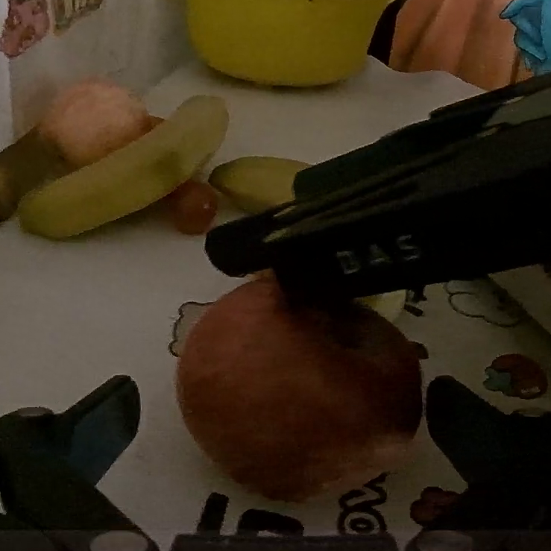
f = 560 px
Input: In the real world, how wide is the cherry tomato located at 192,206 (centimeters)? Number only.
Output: 2.5
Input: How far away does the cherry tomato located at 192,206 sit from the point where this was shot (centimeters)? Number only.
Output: 27.8
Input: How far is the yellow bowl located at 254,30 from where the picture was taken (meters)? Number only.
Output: 0.442
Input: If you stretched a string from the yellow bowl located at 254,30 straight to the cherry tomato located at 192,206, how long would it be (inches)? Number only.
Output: 9.1
